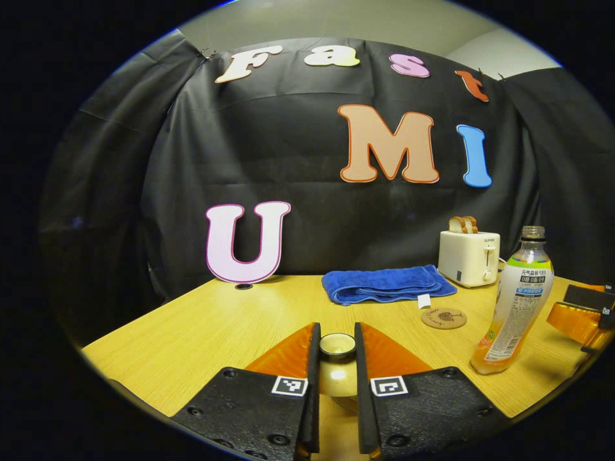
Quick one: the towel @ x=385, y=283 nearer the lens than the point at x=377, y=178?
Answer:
Yes.
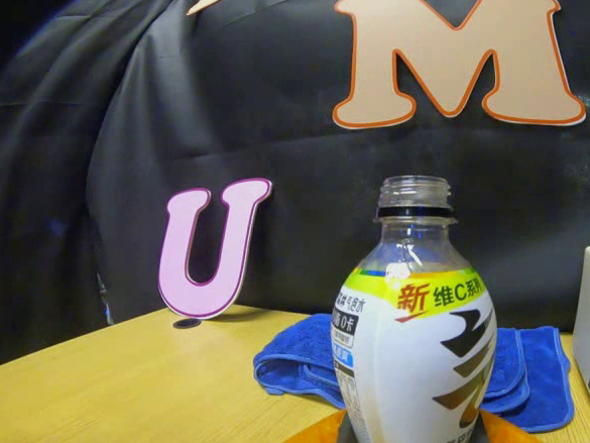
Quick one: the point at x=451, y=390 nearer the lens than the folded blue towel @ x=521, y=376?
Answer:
Yes.
